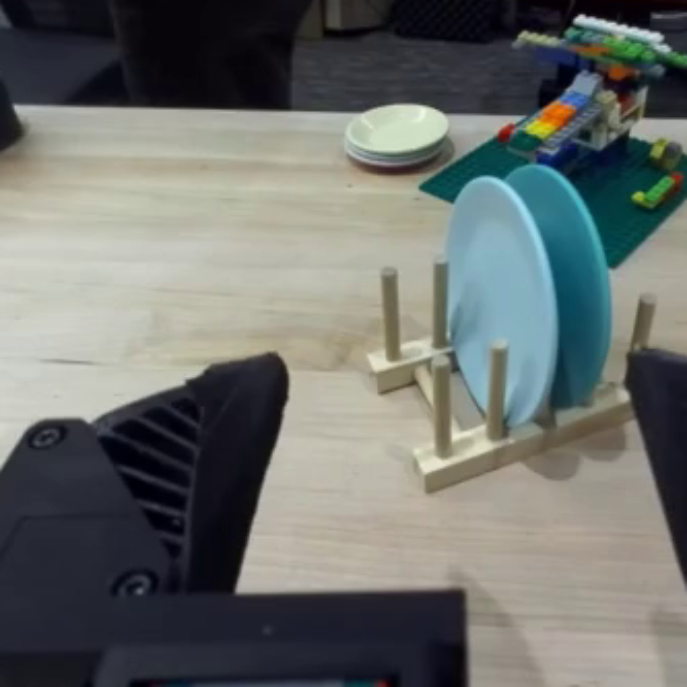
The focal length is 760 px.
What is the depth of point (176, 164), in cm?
58.2
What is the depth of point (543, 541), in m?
0.33
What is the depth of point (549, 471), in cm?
35.3
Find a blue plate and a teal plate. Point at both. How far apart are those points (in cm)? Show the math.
Blue plate: pixel (496, 293), depth ≈ 34.7 cm
Teal plate: pixel (586, 285), depth ≈ 30.3 cm
Difference in the image plane ≈ 3.4 cm
Depth difference = 34.7 - 30.3 = 4.4 cm
Total distance = sqrt(difference in the image plane^2 + depth difference^2) = sqrt(3.4^2 + 4.4^2) = 5.6 cm
